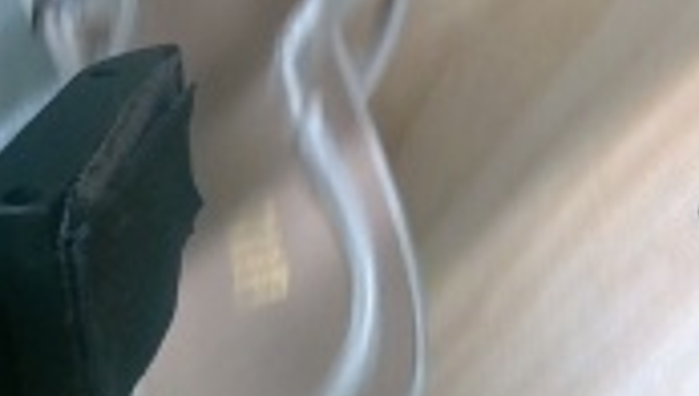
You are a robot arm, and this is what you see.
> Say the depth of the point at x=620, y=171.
approximately 8.4 in
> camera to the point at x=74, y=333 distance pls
approximately 3.1 in
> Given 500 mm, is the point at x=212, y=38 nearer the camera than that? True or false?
true
